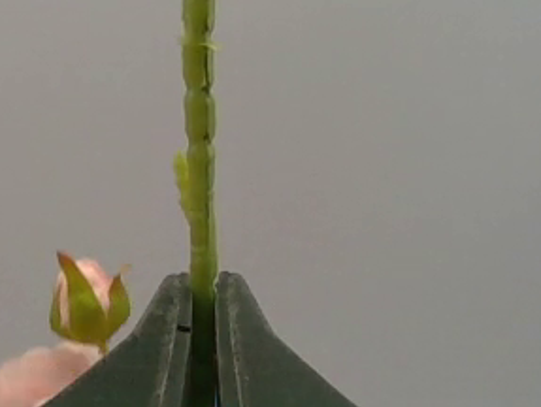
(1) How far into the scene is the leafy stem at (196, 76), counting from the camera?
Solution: 12.7 centimetres
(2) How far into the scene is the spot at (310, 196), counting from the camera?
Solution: 50.8 centimetres
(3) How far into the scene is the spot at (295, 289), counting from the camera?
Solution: 51.2 centimetres
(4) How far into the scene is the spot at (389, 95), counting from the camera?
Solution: 50.7 centimetres
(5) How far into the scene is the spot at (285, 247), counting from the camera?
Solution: 50.9 centimetres
